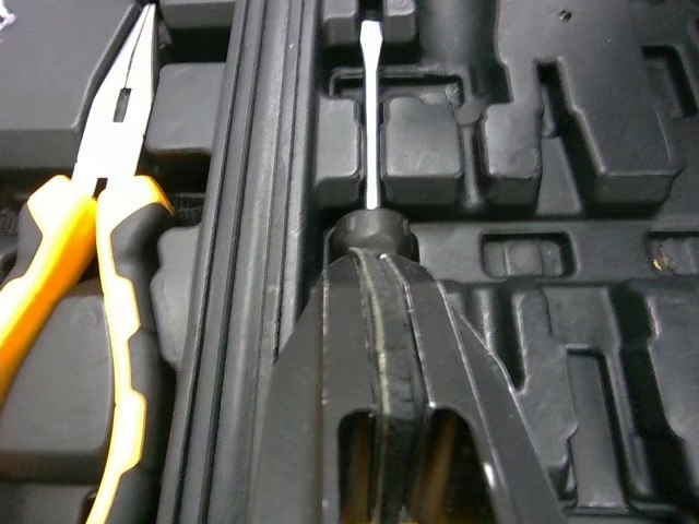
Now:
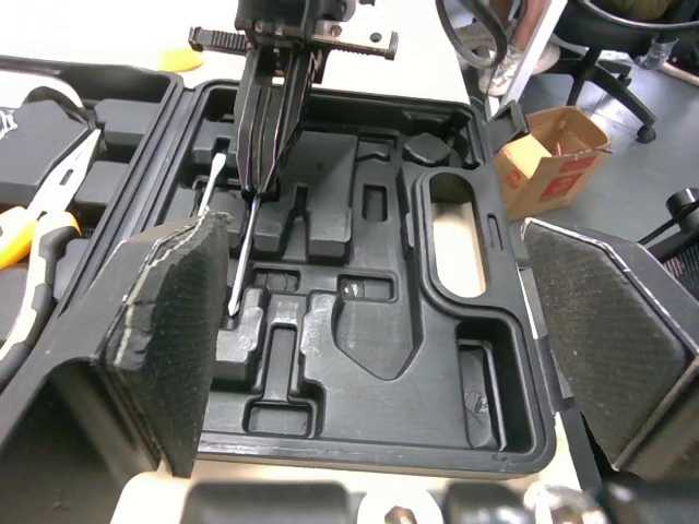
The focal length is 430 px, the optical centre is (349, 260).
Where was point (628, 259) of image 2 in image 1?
out of view
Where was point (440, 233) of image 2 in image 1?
out of view
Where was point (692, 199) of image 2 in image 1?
out of view
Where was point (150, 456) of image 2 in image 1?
out of view
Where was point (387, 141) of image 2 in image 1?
out of view
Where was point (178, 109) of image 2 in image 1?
out of view
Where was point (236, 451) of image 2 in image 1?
out of view
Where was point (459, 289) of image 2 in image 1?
out of view
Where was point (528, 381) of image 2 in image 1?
out of view
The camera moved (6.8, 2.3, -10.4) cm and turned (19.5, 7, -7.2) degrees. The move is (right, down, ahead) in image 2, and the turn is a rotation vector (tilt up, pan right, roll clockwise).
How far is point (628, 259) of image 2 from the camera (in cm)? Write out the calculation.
In image 1: out of view, so can't triangulate
Depth ≈ 7.0 cm
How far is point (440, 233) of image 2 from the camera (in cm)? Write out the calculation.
In image 1: out of view, so can't triangulate
Depth ≈ 25.4 cm
